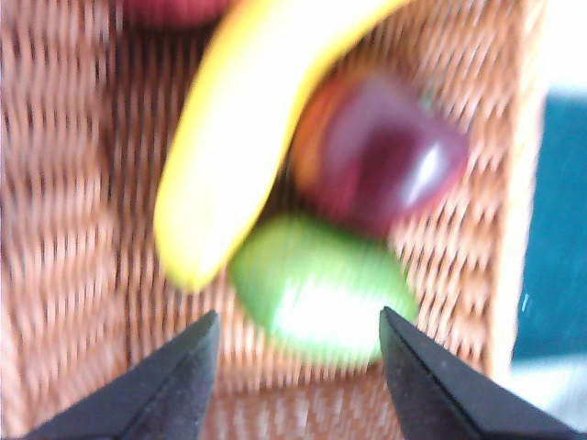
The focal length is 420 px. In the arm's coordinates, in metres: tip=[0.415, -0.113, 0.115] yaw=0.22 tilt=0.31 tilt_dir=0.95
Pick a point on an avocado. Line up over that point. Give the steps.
Avocado: pixel (322, 290)
Where the gripper would land: (280, 283)
Gap right in the picture ≈ 0.016 m
Gap up in the picture ≈ -0.003 m
Picture right, in the arm's axes = (cos(yaw), sin(yaw)) = (cos(0.22), sin(0.22)) = (0.976, 0.218)
Picture up, in the arm's axes = (-sin(yaw), cos(yaw)) = (-0.218, 0.976)
Move = gap right × picture right + gap up × picture up = 0.016 × (0.976, 0.218) + (-0.003) × (-0.218, 0.976) = (0.016, 0.001) m
Goal = tip + move = (0.415, -0.113) + (0.016, 0.001) = (0.431, -0.112) m
Distance to move = √(0.016² + 0.001²) = 0.016 m
Already lined up (within 0.02 m)? 0.016 < 0.02, so yes
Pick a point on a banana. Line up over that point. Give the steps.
Banana: pixel (238, 119)
Where the gripper would land: (280, 283)
Gap right in the picture ≈ -0.015 m
Gap up in the picture ≈ 0.061 m
Picture right, in the arm's axes = (cos(yaw), sin(yaw)) = (cos(0.22), sin(0.22)) = (0.976, 0.218)
Picture up, in the arm's axes = (-sin(yaw), cos(yaw)) = (-0.218, 0.976)
Move = gap right × picture right + gap up × picture up = -0.015 × (0.976, 0.218) + 0.061 × (-0.218, 0.976) = (-0.028, 0.056) m
Goal = tip + move = (0.415, -0.113) + (-0.028, 0.056) = (0.387, -0.057) m
Distance to move = √((-0.028)² + 0.056²) = 0.063 m
Already lined up (within 0.02 m)? 0.063 ≥ 0.02, so no
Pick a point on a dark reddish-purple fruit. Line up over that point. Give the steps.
Dark reddish-purple fruit: pixel (385, 151)
Where the gripper would land: (280, 283)
Gap right in the picture ≈ 0.033 m
Gap up in the picture ≈ 0.049 m
Picture right, in the arm's axes = (cos(yaw), sin(yaw)) = (cos(0.22), sin(0.22)) = (0.976, 0.218)
Picture up, in the arm's axes = (-sin(yaw), cos(yaw)) = (-0.218, 0.976)
Move = gap right × picture right + gap up × picture up = 0.033 × (0.976, 0.218) + 0.049 × (-0.218, 0.976) = (0.022, 0.055) m
Goal = tip + move = (0.415, -0.113) + (0.022, 0.055) = (0.437, -0.058) m
Distance to move = √(0.022² + 0.055²) = 0.059 m
Already lined up (within 0.02 m)? 0.059 ≥ 0.02, so no
